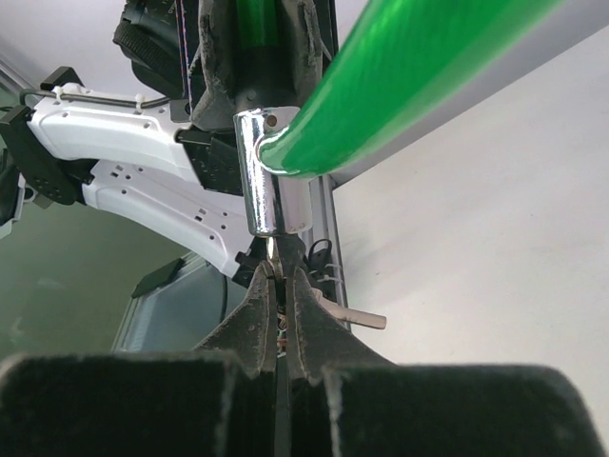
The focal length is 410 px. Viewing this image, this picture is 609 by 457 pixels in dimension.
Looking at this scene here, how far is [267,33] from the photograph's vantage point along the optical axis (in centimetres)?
11.1

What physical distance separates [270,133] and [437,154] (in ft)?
1.808

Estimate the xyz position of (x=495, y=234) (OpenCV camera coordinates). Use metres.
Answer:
(0.214, 0.007, 0.469)

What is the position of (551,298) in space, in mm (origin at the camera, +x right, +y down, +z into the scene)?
(229, 65, 388)

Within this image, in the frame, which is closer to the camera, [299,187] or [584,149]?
[299,187]

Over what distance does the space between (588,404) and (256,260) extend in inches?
12.70

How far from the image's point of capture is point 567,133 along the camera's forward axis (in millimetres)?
497

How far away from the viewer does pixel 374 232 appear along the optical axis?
0.600 meters

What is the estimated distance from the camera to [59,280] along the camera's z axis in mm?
1314

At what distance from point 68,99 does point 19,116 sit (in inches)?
1.85

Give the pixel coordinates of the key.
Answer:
(273, 256)

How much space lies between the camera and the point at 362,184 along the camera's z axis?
0.696 meters

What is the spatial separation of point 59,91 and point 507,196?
0.496 metres

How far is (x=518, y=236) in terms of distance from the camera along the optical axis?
0.451 metres

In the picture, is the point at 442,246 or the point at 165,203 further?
the point at 442,246

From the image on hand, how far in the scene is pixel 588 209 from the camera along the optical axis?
41.9cm

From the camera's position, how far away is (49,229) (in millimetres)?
1218

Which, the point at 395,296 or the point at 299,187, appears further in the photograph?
the point at 395,296
